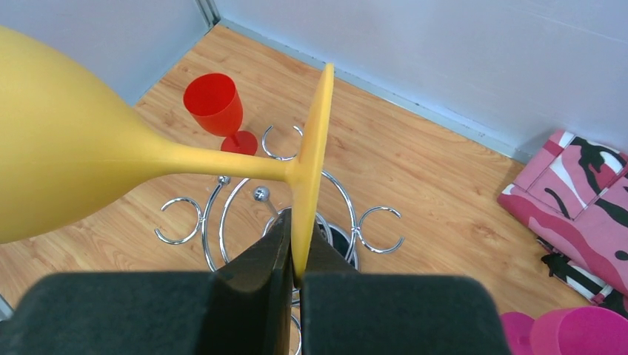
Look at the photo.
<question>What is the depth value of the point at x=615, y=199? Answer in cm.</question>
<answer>Close to 44.1 centimetres.</answer>
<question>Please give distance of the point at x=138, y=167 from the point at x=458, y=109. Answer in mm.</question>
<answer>Somewhere around 615 millimetres.</answer>
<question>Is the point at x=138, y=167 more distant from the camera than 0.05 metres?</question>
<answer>yes</answer>
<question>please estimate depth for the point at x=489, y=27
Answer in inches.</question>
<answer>Maybe 17.5 inches.</answer>
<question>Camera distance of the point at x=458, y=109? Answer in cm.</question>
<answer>60.4 centimetres or so.</answer>
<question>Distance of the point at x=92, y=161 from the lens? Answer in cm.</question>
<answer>Roughly 9.5 centimetres from the viewpoint.</answer>
